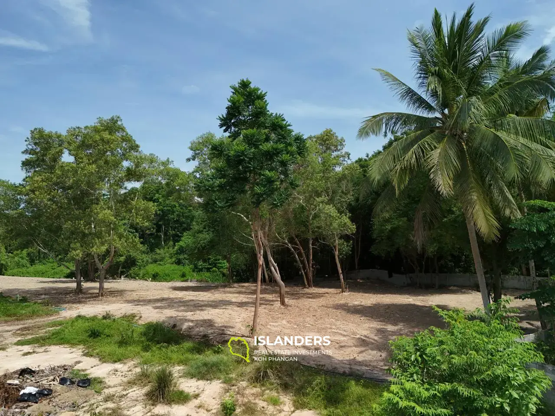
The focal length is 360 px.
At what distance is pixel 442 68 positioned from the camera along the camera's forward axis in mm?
9203

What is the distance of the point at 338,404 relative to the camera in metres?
5.27

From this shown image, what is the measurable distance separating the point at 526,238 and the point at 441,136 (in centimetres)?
357

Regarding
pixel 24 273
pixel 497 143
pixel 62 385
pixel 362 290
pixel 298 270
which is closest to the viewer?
pixel 62 385

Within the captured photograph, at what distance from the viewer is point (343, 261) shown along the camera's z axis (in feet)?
86.5

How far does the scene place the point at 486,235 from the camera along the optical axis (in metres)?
8.45

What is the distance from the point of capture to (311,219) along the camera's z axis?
17047 millimetres

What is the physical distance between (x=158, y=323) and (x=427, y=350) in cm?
810

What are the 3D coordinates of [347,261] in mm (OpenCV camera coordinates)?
(5084, 3856, 26062)

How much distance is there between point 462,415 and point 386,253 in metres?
20.6

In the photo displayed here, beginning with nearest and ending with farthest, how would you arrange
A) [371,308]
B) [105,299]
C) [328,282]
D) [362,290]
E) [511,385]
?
1. [511,385]
2. [371,308]
3. [105,299]
4. [362,290]
5. [328,282]

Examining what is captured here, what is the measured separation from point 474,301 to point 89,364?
48.8ft

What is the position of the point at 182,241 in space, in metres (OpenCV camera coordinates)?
(-9.83, 3.43, 37.09)

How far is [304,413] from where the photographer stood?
5.23m

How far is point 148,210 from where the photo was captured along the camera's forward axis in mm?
16500

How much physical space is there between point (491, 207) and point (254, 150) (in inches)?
277

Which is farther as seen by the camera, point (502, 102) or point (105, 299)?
point (105, 299)

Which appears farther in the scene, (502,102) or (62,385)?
(502,102)

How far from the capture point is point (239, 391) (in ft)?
19.4

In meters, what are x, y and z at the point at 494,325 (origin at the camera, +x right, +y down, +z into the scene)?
(2.43, 1.31, 4.01)

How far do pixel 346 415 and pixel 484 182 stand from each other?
23.1 feet

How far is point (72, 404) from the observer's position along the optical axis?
213 inches

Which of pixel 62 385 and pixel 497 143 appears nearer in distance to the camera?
pixel 62 385
